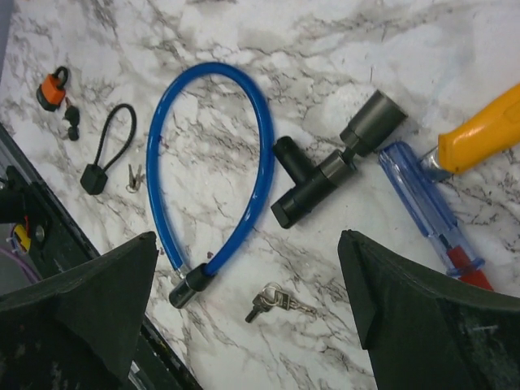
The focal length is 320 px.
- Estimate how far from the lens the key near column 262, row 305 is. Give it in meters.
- About 0.306 m
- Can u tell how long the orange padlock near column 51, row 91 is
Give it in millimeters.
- About 72 mm
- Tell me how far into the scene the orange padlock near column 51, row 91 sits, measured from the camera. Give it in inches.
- About 19.3 in
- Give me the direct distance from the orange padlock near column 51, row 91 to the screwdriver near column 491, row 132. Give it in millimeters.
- About 571 mm
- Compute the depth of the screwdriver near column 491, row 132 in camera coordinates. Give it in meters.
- About 0.186 m
